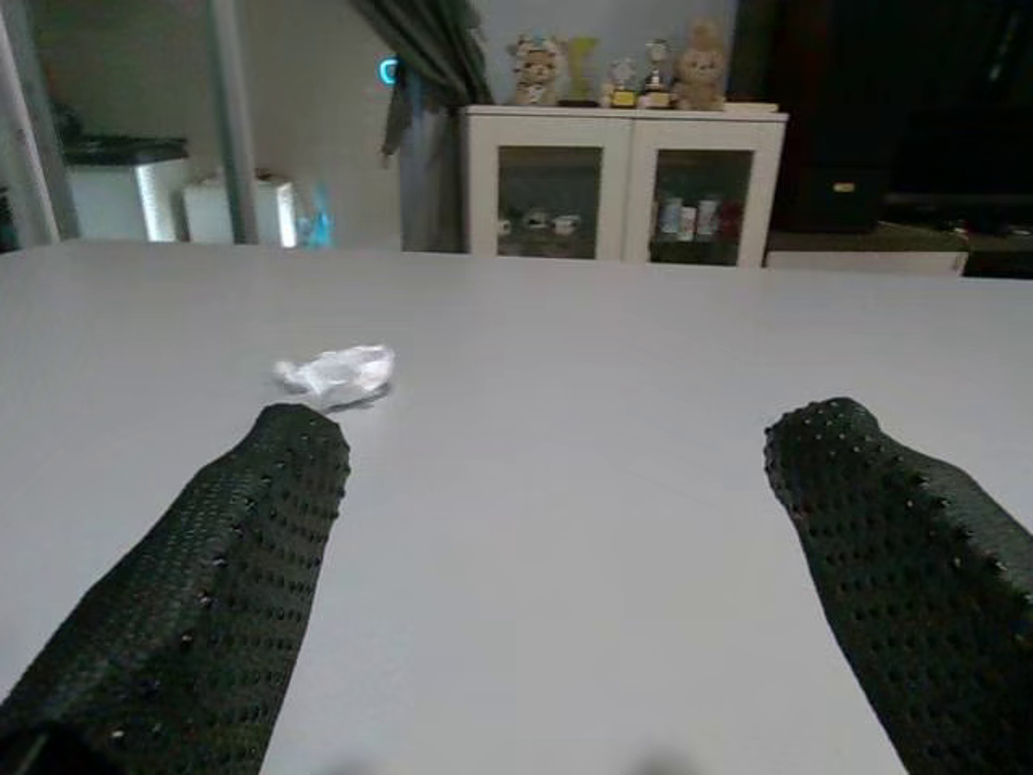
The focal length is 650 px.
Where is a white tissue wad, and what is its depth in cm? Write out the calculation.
Pixel: (342, 378)
Edge pixels: (290, 389), (392, 366)
Size in the image = √((392 - 290)² + (389 - 366)²) = 105 px
True size ≈ 5.9 cm
Distance from the camera = focal length · true size / size in the image = 650 · 5.9 / 105 = 36.5 cm
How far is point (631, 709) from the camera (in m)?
0.187
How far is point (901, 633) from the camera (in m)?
0.074
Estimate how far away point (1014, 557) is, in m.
0.063
